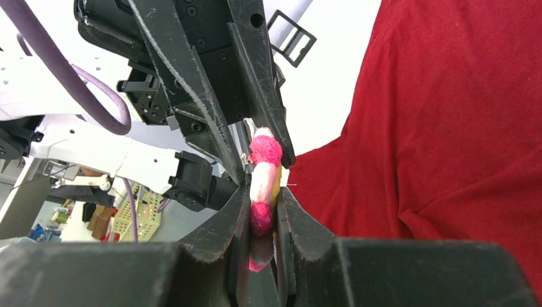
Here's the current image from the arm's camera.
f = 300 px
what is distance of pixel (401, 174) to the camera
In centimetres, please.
31.9 centimetres
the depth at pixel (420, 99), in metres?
0.337 metres
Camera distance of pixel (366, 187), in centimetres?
35.2 centimetres
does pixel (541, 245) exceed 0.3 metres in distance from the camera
No
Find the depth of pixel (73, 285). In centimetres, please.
3.0 centimetres
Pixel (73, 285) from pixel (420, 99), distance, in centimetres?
36.8 centimetres
